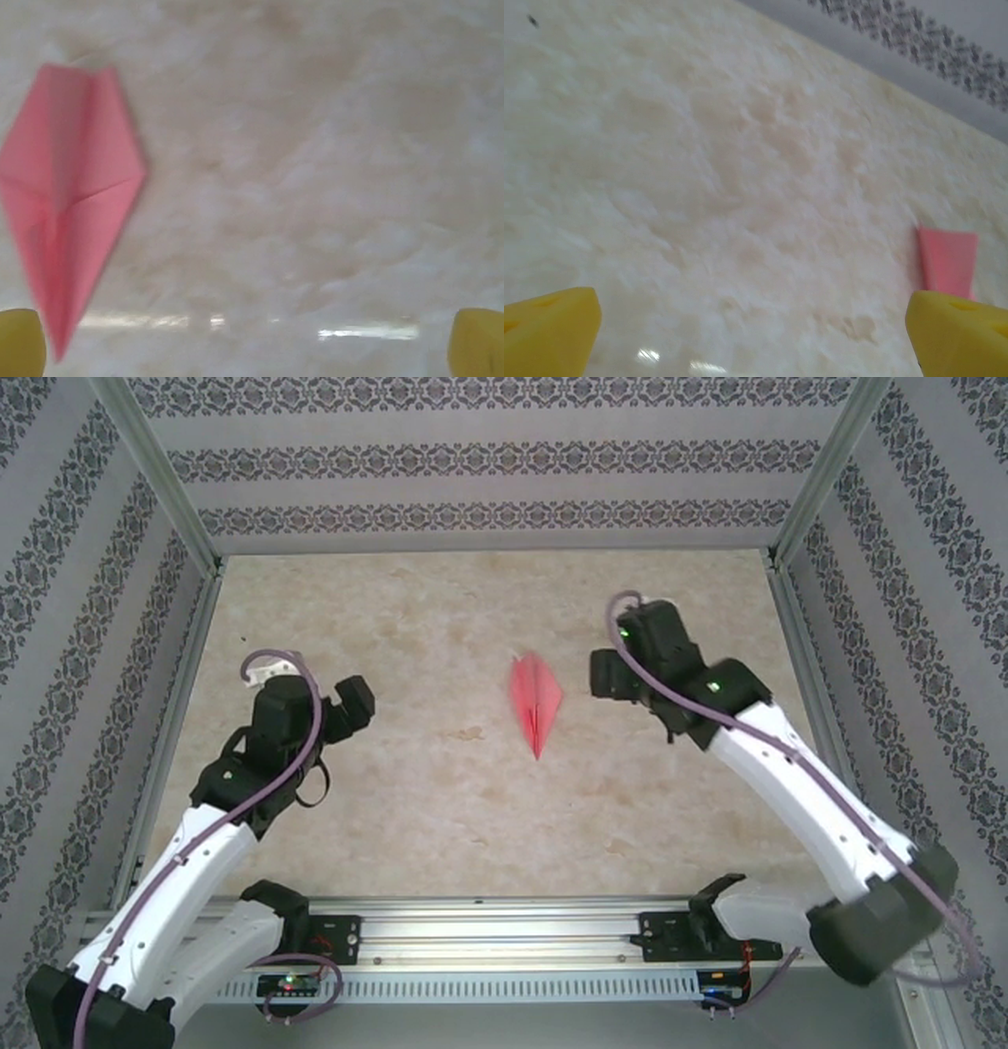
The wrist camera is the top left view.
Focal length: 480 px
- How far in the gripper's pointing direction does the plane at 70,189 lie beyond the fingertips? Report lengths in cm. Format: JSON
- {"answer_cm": 22.2}
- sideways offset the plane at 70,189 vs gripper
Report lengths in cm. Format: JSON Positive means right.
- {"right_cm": -12.3}
